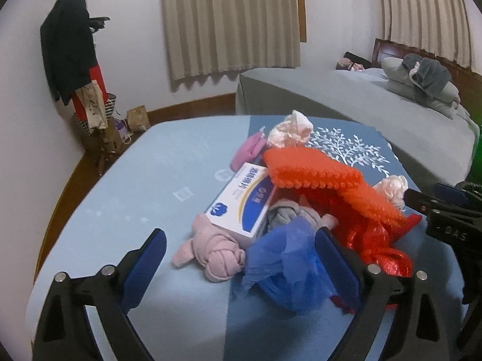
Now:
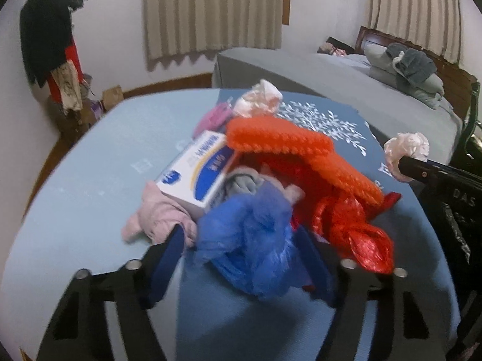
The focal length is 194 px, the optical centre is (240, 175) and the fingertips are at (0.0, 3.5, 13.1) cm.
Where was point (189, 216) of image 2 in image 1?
[238, 245]
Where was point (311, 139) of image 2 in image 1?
[344, 174]
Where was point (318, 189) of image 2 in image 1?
[350, 218]
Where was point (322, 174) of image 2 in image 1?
[354, 206]
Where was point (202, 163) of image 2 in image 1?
[246, 196]
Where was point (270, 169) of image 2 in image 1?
[307, 200]
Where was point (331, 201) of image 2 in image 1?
[361, 229]
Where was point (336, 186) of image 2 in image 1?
[365, 217]
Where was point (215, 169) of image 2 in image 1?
[259, 202]
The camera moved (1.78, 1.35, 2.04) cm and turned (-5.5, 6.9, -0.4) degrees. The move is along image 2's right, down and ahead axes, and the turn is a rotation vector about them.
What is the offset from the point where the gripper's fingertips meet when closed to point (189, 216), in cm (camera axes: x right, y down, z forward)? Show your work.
Match in image 1: (238, 245)
Lens distortion: too large to triangulate
Estimated depth ~ 15.0 cm
Right of the camera ~ -4.1 cm
Down from the camera ~ 3.4 cm
Offset = (right, down, depth) - fingertips = (-4.1, 3.4, 15.0) - (0.0, 3.5, 13.1) = (-4.1, -0.1, 1.9) cm
If I closed now, would that point be between the fingertips? no
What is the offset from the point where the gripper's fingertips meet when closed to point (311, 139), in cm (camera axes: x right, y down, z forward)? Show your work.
Match in image 1: (344, 174)
Lens distortion: too large to triangulate
Estimated depth ~ 15.2 cm
Right of the camera ~ 5.9 cm
Down from the camera ~ -3.0 cm
Offset = (right, down, depth) - fingertips = (5.9, -3.0, 15.2) - (0.0, 3.5, 13.1) = (5.9, -6.5, 2.1) cm
If I closed now, would that point be between the fingertips? no
